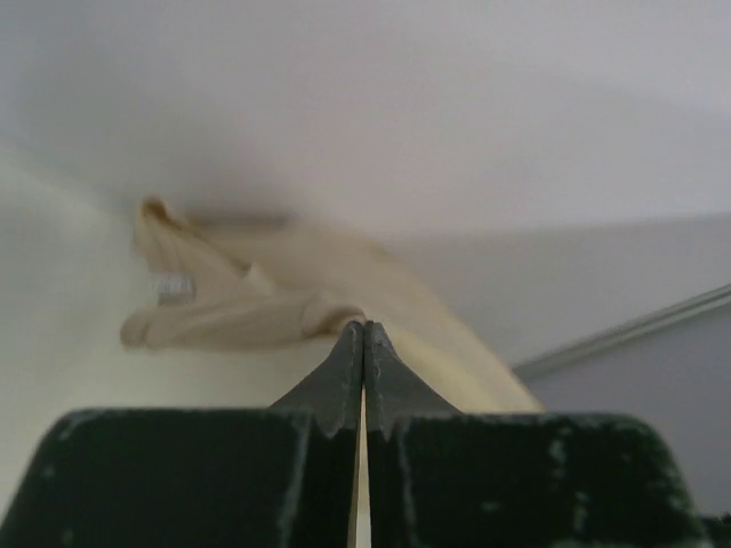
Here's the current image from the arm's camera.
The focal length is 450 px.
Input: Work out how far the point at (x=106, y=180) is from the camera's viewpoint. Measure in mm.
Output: 566 millimetres.
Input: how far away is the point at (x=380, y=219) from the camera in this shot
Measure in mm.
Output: 640 millimetres.
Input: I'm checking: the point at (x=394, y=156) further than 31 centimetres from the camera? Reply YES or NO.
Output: YES.
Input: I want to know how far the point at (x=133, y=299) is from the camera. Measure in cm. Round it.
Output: 56 centimetres.
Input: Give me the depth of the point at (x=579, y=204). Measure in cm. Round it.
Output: 63 centimetres.
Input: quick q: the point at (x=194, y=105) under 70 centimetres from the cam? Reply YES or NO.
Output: YES.
